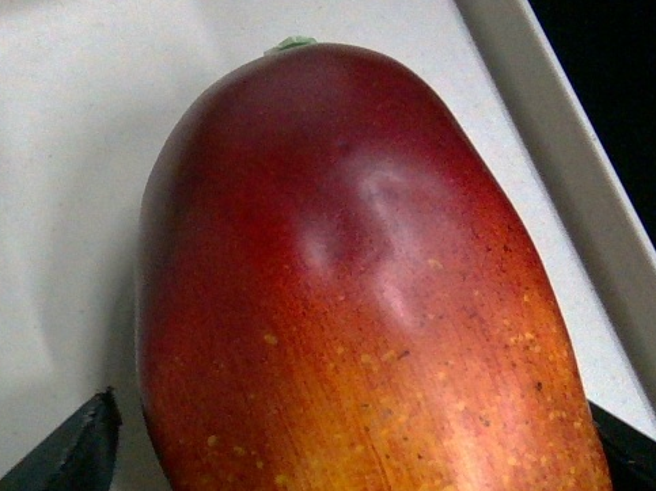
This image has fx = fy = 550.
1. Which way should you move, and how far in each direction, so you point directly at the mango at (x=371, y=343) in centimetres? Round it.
Right 0 cm, up 3 cm.
